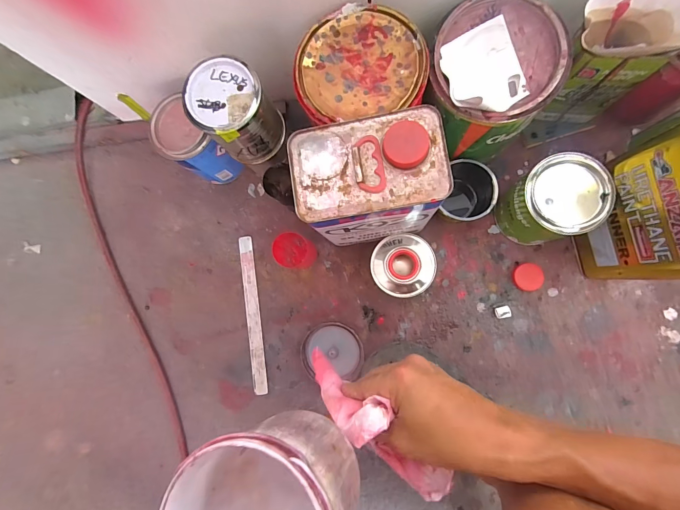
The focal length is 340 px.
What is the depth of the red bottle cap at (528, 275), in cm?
55.3
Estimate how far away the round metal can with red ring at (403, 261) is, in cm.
54.8
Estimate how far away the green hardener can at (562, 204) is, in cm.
49.9
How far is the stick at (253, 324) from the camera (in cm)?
61.2
